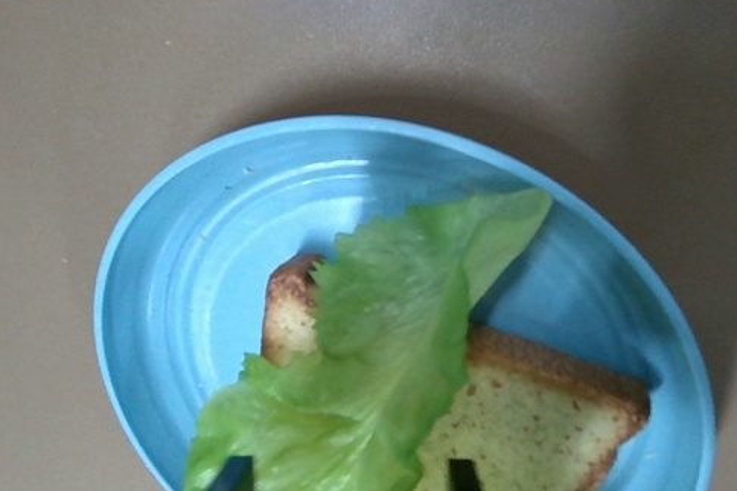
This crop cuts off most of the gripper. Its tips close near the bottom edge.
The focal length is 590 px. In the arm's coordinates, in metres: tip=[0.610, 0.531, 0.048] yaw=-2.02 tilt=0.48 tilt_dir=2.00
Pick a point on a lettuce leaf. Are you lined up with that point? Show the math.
Lettuce leaf: pixel (360, 395)
Where the gripper would land: (353, 490)
Gap right in the picture ~ 0.000 m
Gap up in the picture ~ 0.029 m
Picture right, in the arm's axes = (cos(yaw), sin(yaw)) = (cos(-2.02), sin(-2.02)) = (-0.434, -0.901)
Picture up, in the arm's axes = (-sin(yaw), cos(yaw)) = (0.901, -0.434)
Move = gap right * picture right + gap up * picture up = 0.000 * (-0.434, -0.901) + 0.029 * (0.901, -0.434) = (0.026, -0.013) m
Goal = tip + move = (0.610, 0.531) + (0.026, -0.013) = (0.636, 0.518) m
Distance to move = sqrt(0.026**2 + (-0.013)**2) = 0.029 m
Lined up (within 0.02 m)? 0.029 >= 0.02, so no
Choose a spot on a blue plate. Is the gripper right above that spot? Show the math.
Blue plate: pixel (177, 304)
Where the gripper would land: (353, 490)
Gap right in the picture ~ -0.085 m
Gap up in the picture ~ 0.020 m
Picture right, in the arm's axes = (cos(yaw), sin(yaw)) = (cos(-2.02), sin(-2.02)) = (-0.434, -0.901)
Picture up, in the arm's axes = (-sin(yaw), cos(yaw)) = (0.901, -0.434)
Move = gap right * picture right + gap up * picture up = -0.085 * (-0.434, -0.901) + 0.020 * (0.901, -0.434) = (0.055, 0.068) m
Goal = tip + move = (0.610, 0.531) + (0.055, 0.068) = (0.665, 0.599) m
Distance to move = sqrt(0.055**2 + 0.068**2) = 0.087 m
Lined up (within 0.02 m)? 0.087 >= 0.02, so no
